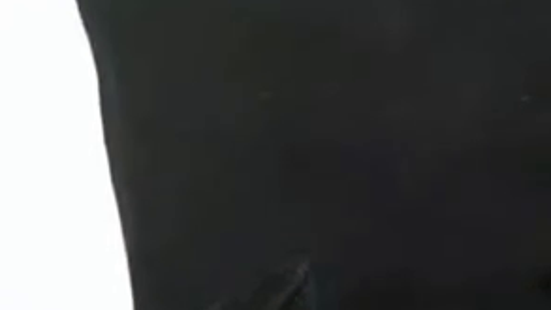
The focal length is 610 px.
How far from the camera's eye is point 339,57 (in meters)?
0.174

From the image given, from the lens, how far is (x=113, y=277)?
0.559ft

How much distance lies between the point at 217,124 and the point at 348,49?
43 millimetres

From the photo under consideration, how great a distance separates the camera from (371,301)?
0.144m

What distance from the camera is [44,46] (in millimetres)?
212

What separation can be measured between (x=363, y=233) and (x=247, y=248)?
0.031 meters

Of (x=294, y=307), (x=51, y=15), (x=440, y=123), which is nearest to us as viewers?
(x=294, y=307)

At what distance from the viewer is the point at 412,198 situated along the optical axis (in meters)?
0.151

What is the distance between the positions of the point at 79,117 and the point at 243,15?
0.191 feet

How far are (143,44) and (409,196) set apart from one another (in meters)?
0.096

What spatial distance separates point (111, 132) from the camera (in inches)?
7.40

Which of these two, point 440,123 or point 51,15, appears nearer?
point 440,123

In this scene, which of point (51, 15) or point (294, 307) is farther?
point (51, 15)

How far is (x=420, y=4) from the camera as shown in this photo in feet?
0.569

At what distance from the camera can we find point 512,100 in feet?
0.503

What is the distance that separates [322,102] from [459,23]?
45 millimetres

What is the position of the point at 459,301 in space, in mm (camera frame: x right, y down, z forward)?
(44, 35, 138)

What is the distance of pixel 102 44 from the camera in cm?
20.2

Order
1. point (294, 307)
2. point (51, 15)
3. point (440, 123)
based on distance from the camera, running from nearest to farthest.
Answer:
point (294, 307) → point (440, 123) → point (51, 15)

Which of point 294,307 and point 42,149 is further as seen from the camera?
point 42,149

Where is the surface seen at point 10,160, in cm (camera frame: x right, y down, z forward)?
(-7.9, 0.2, 19.7)

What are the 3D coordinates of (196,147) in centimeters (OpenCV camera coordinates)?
(-2.1, -0.2, 17.6)

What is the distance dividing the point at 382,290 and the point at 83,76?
11.7 centimetres
